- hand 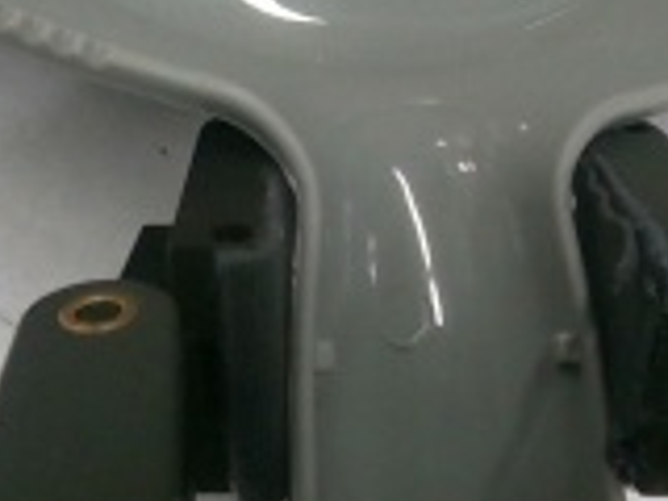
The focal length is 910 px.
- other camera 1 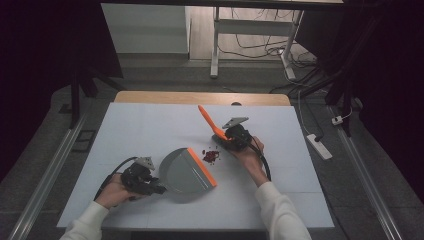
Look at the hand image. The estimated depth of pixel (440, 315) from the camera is 9cm.
